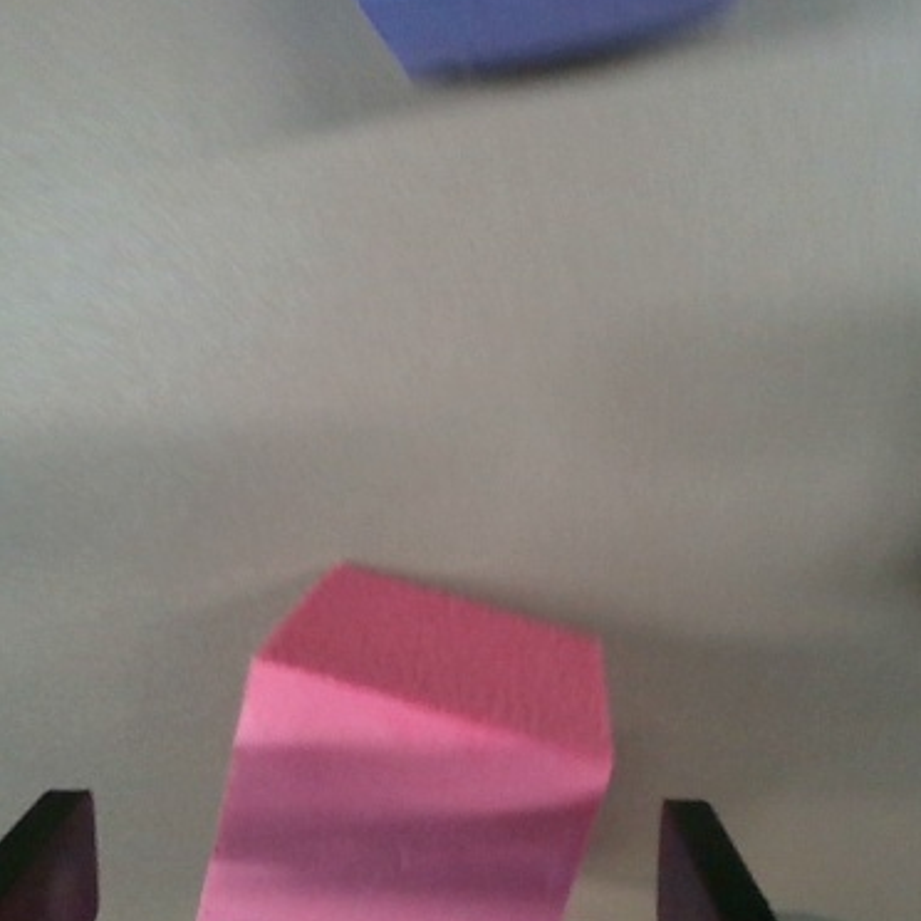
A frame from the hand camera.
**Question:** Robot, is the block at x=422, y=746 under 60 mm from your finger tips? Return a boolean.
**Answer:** True

